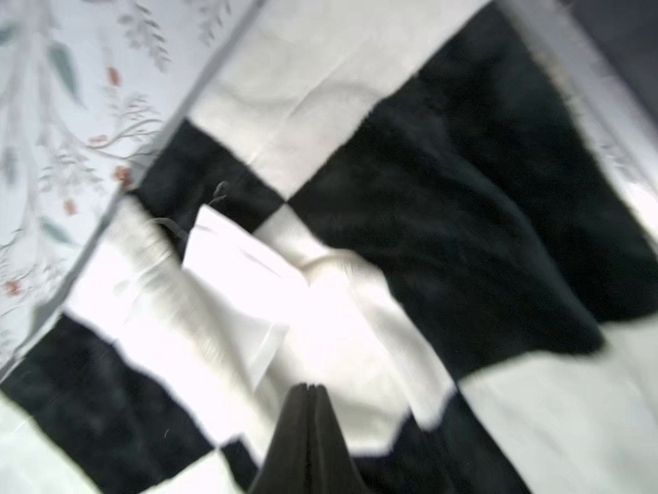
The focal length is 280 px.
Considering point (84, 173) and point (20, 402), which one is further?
point (20, 402)

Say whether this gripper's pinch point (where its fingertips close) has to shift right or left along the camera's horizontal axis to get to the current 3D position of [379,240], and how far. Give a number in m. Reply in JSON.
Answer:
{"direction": "right", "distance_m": 0.030}

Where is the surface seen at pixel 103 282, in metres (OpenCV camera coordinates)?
(-0.156, 0.023, 0.183)

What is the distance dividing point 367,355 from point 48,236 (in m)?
0.244

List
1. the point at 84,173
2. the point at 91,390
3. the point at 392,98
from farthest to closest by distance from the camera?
the point at 91,390 → the point at 84,173 → the point at 392,98

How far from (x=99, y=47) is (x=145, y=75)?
0.108 ft

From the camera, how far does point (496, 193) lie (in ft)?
0.417

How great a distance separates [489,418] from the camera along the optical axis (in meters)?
0.165

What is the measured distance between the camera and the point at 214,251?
0.147m

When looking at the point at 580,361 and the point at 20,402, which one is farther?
the point at 20,402

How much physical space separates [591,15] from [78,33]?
10.17 inches

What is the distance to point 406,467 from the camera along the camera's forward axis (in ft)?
0.586

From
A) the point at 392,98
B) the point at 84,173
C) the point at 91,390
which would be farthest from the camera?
the point at 91,390

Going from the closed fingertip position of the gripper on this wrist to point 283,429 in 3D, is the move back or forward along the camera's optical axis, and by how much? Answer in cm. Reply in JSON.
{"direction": "back", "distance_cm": 2.4}

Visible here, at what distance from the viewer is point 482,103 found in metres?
0.124

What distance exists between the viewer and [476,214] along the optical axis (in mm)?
130

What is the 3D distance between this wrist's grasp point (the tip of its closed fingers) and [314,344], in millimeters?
69

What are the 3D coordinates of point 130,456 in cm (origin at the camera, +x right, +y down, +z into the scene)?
(-17.1, 16.8, 23.0)

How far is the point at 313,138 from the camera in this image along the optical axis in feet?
0.469

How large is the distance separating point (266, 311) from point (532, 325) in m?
0.135

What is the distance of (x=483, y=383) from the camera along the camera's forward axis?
159 mm

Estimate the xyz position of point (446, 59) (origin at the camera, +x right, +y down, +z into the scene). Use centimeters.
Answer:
(5.0, -7.6, 12.2)

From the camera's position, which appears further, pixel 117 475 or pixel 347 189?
pixel 117 475

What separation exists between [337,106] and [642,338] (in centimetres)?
17.7

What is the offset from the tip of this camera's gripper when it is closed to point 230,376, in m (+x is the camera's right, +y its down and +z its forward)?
(-0.048, 0.015, 0.050)

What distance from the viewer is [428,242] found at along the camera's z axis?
0.136m

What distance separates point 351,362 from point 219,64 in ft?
0.576
